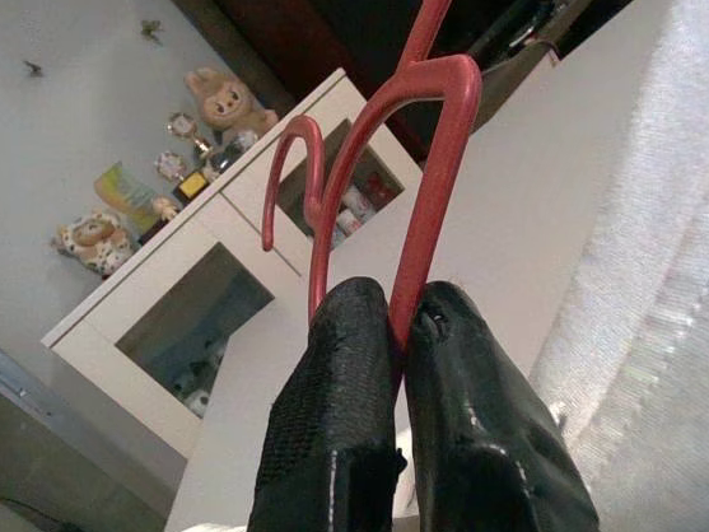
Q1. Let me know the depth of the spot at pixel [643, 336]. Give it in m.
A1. 0.098 m

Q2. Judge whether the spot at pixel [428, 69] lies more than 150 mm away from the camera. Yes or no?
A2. No

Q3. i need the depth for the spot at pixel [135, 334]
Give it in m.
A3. 0.858 m

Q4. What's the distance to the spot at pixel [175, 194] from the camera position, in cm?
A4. 114.1 cm

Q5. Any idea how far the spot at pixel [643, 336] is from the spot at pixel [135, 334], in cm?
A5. 87.5 cm

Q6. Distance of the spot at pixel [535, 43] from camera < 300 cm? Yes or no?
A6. Yes

